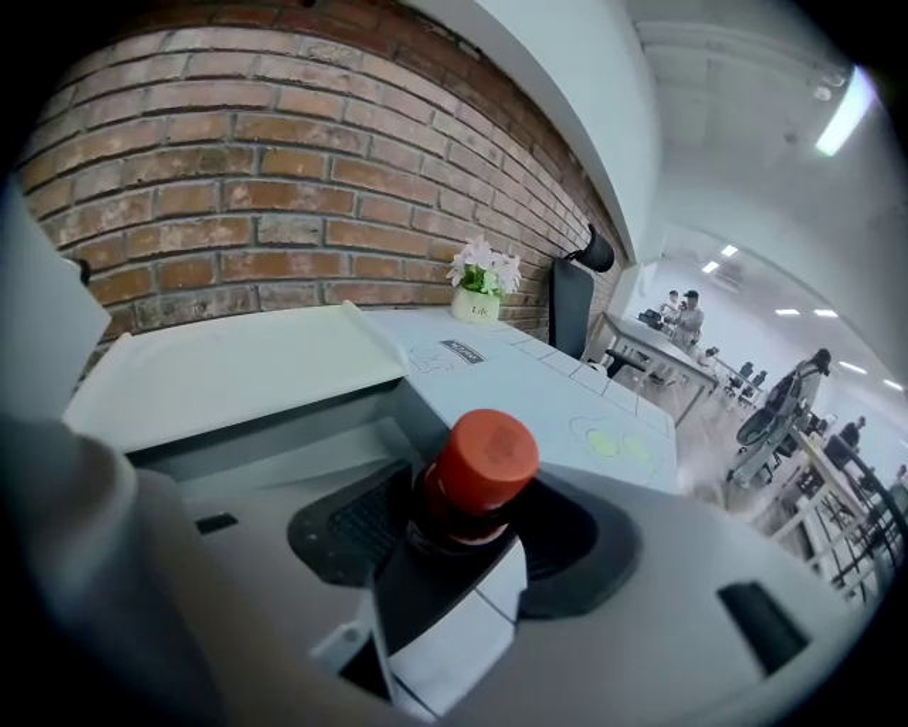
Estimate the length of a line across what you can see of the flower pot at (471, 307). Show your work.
Actual span ≈ 11.9 cm
Edge pixels: (453, 302), (498, 313)
Apparent span = √((498 − 453)² + (313 − 302)²) = 46 px
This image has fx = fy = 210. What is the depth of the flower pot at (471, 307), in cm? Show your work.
Depth = focal length × actual span ÷ apparent span = 210 × 11.9 ÷ 46 = 54.3 cm
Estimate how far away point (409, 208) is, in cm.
40.6
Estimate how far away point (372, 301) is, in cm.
46.2
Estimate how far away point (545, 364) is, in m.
0.404
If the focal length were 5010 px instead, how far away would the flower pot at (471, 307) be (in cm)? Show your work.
Depth = focal length × actual span ÷ apparent span = 5010 × 11.9 ÷ 46 = 1296.1 cm
